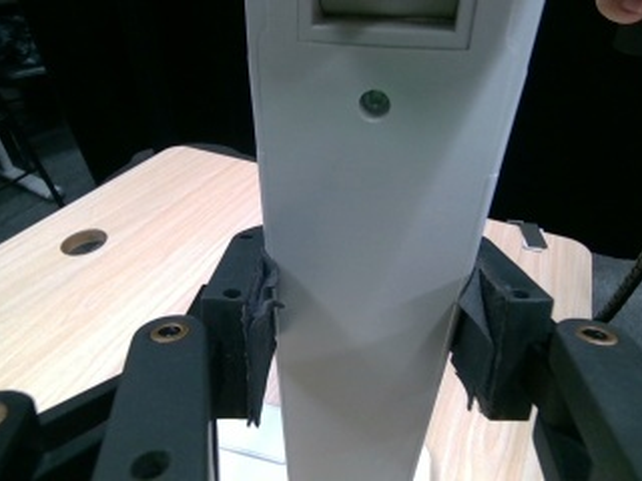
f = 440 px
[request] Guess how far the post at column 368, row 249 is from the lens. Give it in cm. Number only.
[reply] 8.4
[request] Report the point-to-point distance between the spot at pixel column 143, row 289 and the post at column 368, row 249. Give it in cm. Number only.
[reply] 39.0
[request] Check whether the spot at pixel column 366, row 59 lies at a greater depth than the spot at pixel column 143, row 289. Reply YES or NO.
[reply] NO.
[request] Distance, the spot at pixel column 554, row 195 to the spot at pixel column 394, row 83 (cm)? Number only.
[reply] 118.6
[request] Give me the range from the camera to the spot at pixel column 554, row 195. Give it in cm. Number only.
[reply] 109.8
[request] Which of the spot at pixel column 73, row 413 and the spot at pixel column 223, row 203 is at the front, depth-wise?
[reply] spot at pixel column 73, row 413
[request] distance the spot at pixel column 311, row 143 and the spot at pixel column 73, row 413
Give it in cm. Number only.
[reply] 5.6
